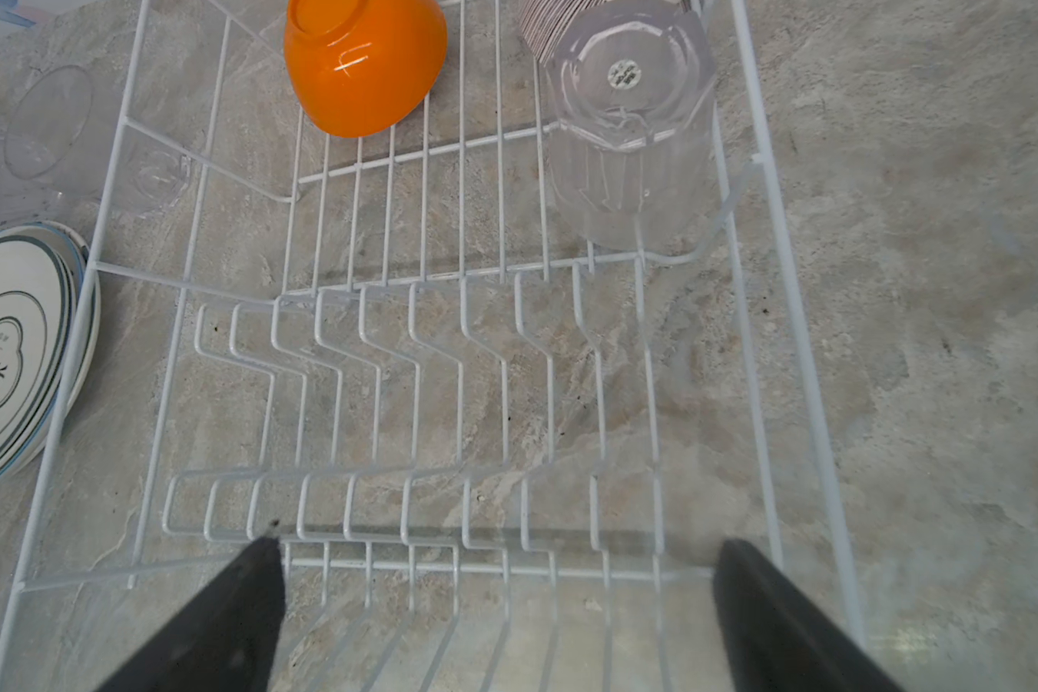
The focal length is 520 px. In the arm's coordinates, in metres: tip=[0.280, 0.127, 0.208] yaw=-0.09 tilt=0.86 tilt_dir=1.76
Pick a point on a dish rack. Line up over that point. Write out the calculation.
Dish rack: at (407, 321)
Where the gripper would land: (608, 504)
Gap right in the image ≈ -0.120 m
Gap up in the image ≈ 0.102 m
Image right, in the arm's axes = (cos(yaw), sin(yaw)) = (cos(-0.09), sin(-0.09)) = (0.996, -0.090)
Image up, in the arm's axes = (-sin(yaw), cos(yaw)) = (0.090, 0.996)
Move = gap right · image right + gap up · image up = -0.120 · (0.996, -0.090) + 0.102 · (0.090, 0.996) = (-0.110, 0.112) m
Target = tip + move = (0.280, 0.127) + (-0.110, 0.112) = (0.170, 0.239) m
Distance to move = √((-0.110)² + 0.112²) = 0.157 m
Lined up already (within 0.02 m)? 0.157 ≥ 0.02, so no
